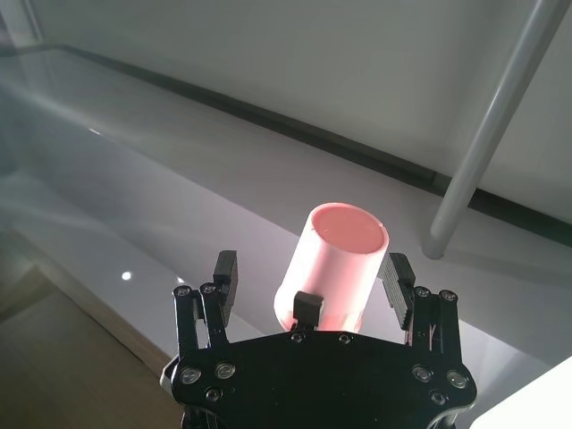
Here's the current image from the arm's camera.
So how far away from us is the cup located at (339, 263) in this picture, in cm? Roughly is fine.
around 21 centimetres
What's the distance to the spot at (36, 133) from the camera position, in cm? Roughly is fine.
around 136 centimetres
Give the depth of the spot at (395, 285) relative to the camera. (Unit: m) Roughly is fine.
around 0.17 metres
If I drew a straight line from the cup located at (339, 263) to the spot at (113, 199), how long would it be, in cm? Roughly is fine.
around 126 centimetres
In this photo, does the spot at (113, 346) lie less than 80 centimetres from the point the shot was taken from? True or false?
false
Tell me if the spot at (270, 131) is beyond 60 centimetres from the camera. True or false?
true
